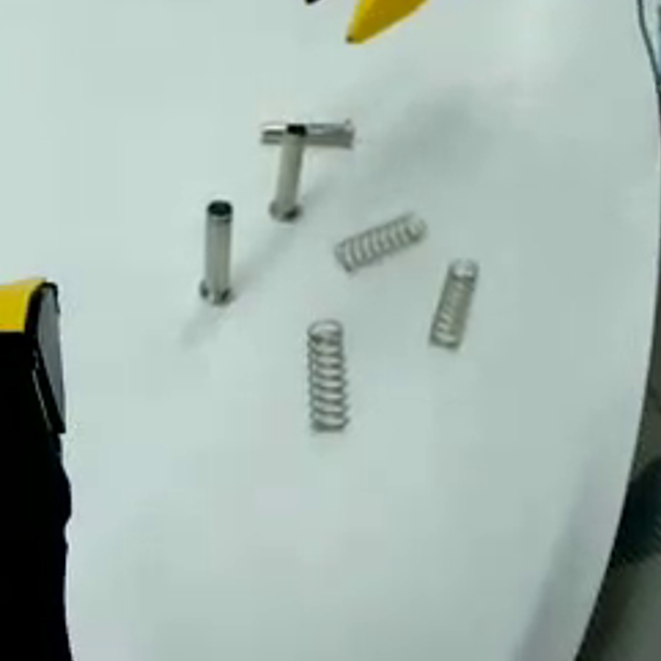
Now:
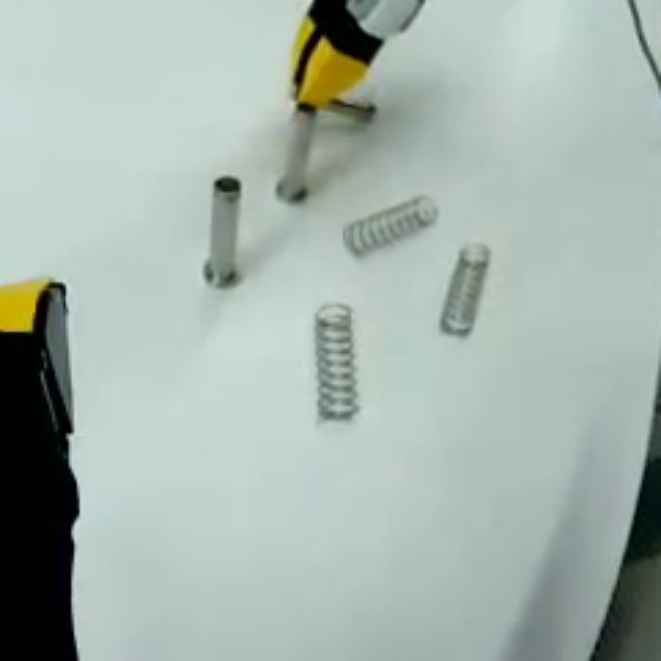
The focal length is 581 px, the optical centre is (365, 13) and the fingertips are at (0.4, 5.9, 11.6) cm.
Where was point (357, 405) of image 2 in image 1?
[349, 417]
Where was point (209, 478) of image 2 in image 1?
[205, 488]
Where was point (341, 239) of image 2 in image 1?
[332, 256]
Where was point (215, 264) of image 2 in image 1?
[209, 283]
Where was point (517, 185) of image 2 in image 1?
[508, 195]
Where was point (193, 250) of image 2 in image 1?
[187, 269]
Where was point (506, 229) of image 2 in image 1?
[496, 240]
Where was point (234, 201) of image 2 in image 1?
[227, 223]
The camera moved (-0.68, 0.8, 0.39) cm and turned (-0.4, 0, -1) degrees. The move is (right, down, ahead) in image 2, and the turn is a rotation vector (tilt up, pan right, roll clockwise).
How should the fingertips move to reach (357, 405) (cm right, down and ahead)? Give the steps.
Match in image 1: (349, 417)
Lens distortion: too large to triangulate
Depth ≈ 19.5 cm
Right of the camera ≈ -0.3 cm
Down from the camera ≈ 15.8 cm
Offset = (right, down, depth) - fingertips = (-0.3, 15.8, 19.5) - (0.4, 5.9, 11.6) = (-0.7, 9.9, 7.9) cm
Between the fingers? no
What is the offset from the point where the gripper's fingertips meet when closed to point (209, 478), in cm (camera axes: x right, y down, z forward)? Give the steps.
Match in image 1: (205, 488)
Lens distortion: too large to triangulate
Depth ≈ 15.3 cm
Right of the camera ≈ -5.6 cm
Down from the camera ≈ 16.7 cm
Offset = (right, down, depth) - fingertips = (-5.6, 16.7, 15.3) - (0.4, 5.9, 11.6) = (-6.0, 10.8, 3.7) cm
Between the fingers? no
